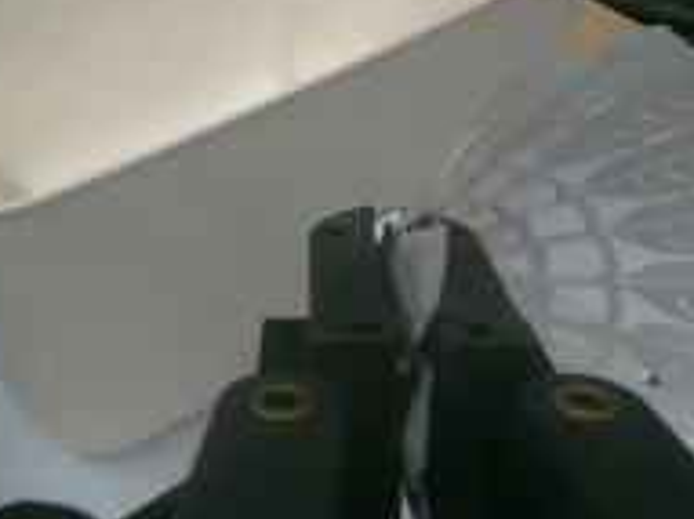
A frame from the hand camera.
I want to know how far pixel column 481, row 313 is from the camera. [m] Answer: approx. 0.084 metres
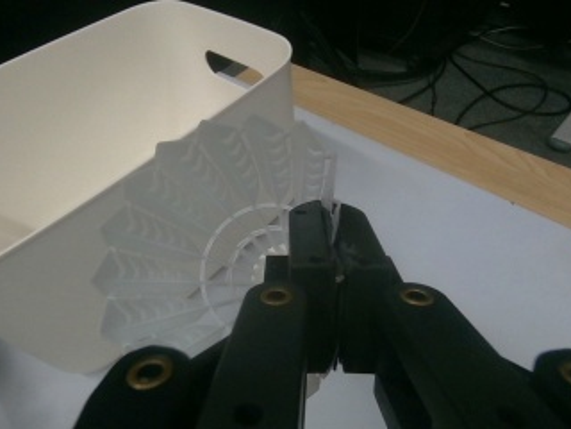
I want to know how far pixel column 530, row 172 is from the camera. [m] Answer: approx. 0.389 metres
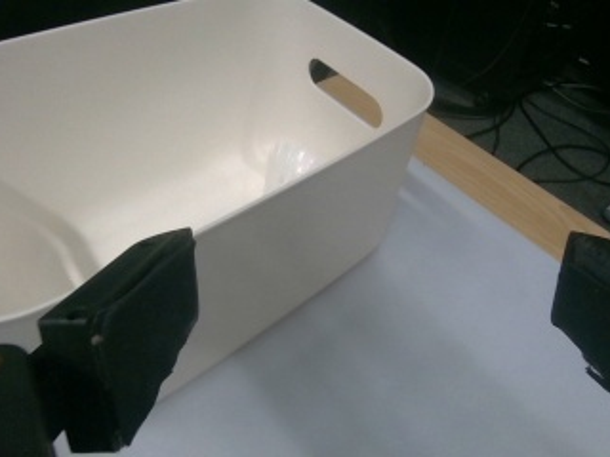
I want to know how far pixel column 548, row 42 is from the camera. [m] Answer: approx. 1.428 metres
